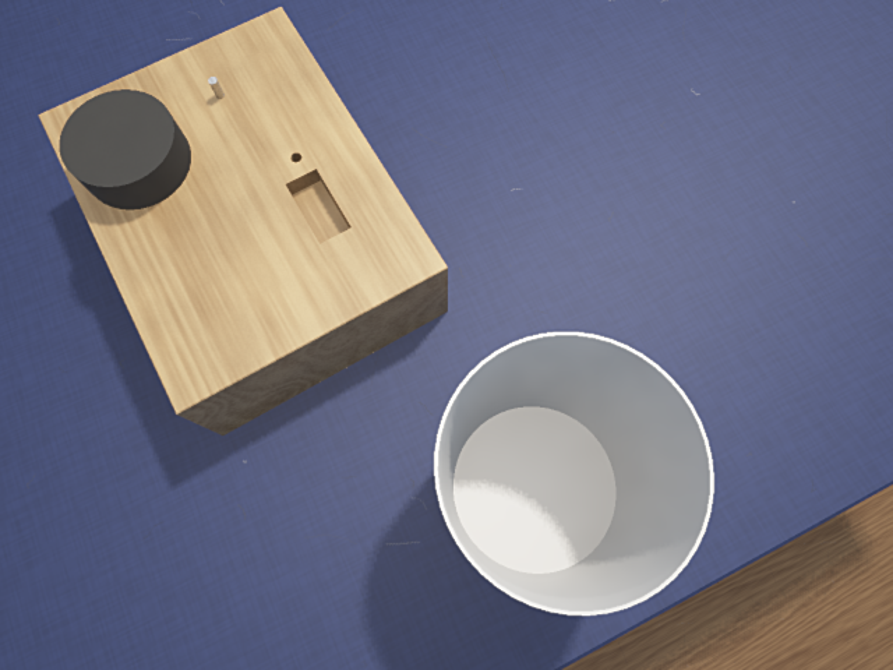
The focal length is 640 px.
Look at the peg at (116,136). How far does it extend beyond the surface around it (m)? Roughly 0.021 m.
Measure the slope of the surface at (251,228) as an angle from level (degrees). Roughly 0°.
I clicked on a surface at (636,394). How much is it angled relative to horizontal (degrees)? Roughly 88°.
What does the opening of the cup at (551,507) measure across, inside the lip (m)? Roughly 0.097 m.
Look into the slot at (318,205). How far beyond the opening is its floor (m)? Roughly 0.011 m.
